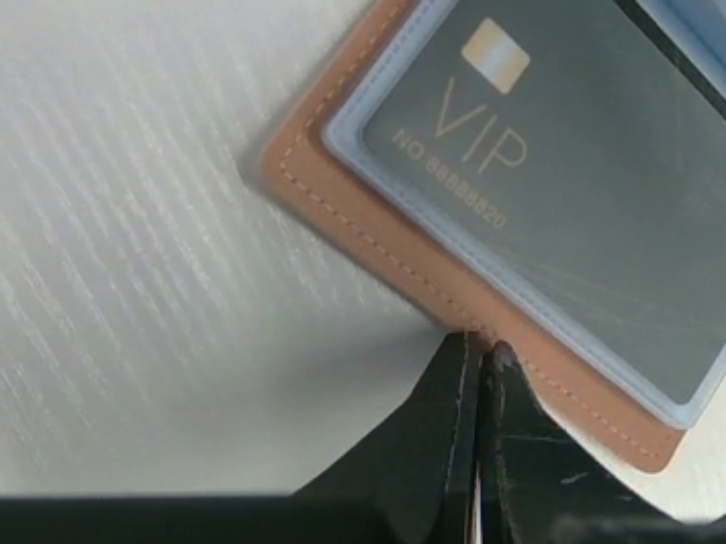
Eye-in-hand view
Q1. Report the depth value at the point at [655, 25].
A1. The depth is 141 millimetres.

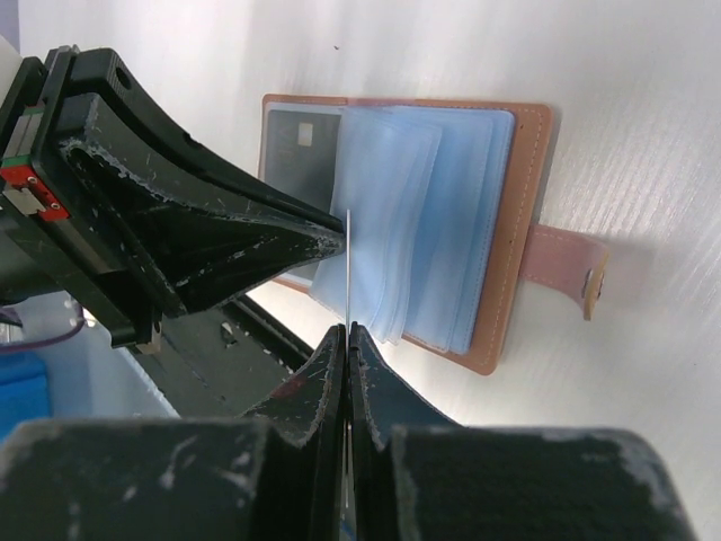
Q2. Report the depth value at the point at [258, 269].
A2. The depth is 208 millimetres.

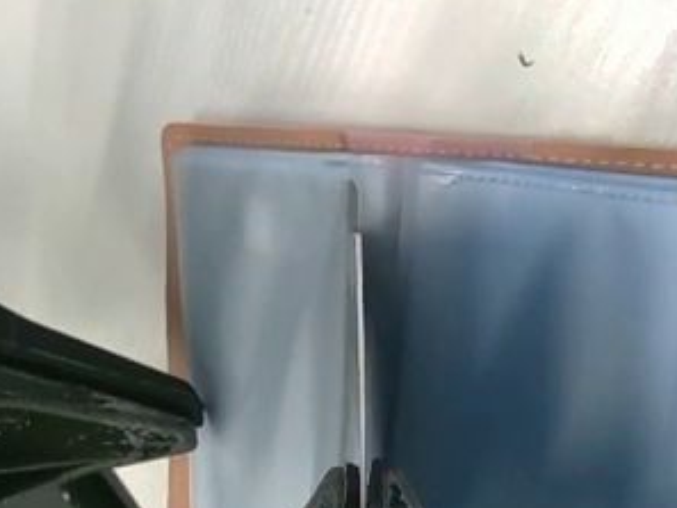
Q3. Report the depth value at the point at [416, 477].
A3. The depth is 166 millimetres.

